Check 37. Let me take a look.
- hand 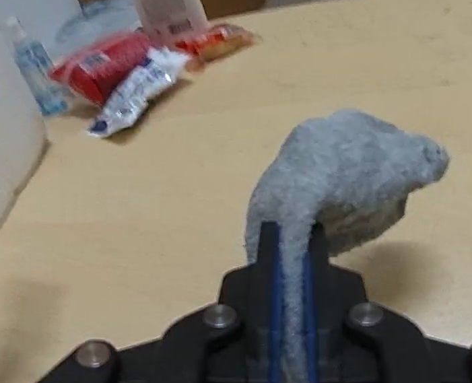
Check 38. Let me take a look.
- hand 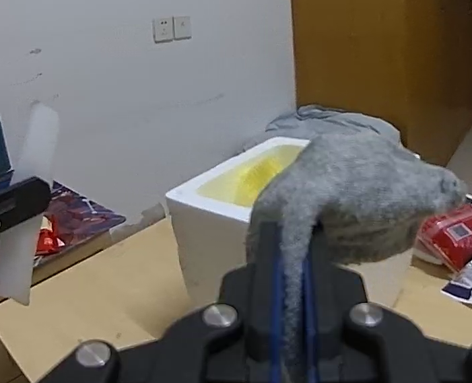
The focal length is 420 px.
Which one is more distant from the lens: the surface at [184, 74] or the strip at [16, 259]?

the surface at [184, 74]

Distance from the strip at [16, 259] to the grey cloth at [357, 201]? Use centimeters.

17.1 centimeters

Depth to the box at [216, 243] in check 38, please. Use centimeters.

33.9 centimeters

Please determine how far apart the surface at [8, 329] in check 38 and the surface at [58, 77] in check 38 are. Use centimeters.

87.8 centimeters

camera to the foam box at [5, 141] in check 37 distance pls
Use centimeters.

35.0 centimeters

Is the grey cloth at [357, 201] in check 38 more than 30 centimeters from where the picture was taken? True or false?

false

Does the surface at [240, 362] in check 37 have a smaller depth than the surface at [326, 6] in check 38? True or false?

true

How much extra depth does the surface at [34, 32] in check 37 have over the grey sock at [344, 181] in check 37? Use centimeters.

141.7 centimeters

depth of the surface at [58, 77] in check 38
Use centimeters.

111.5 centimeters

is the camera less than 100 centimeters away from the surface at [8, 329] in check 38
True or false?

true

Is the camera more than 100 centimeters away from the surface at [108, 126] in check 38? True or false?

true

